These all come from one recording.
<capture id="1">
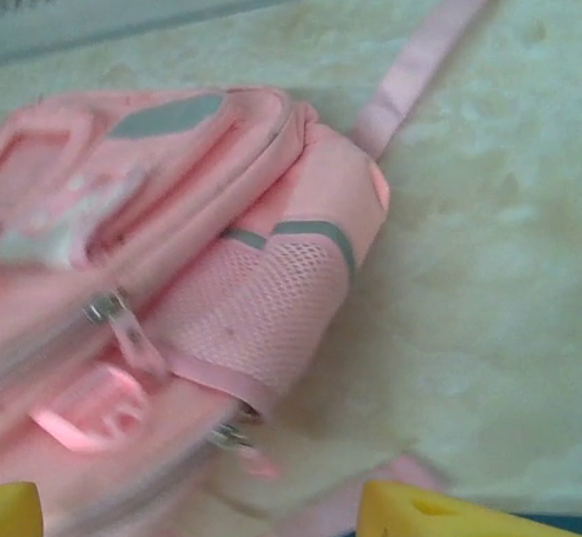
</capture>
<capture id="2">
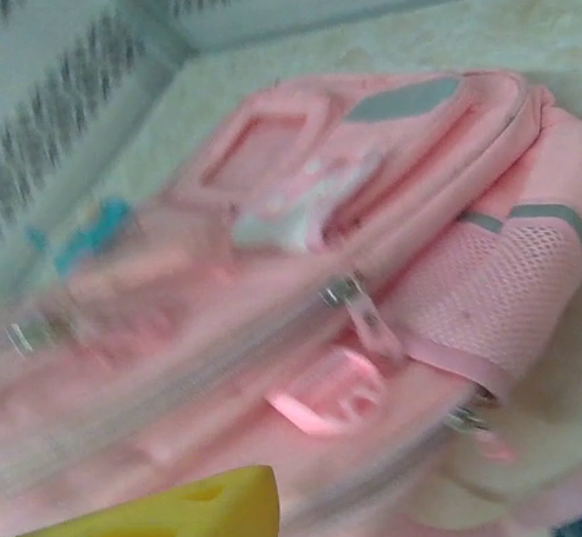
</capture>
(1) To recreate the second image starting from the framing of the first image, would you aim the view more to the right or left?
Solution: Left.
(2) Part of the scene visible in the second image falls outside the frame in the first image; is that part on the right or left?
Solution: Left.
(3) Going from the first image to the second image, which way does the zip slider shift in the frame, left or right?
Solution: Right.
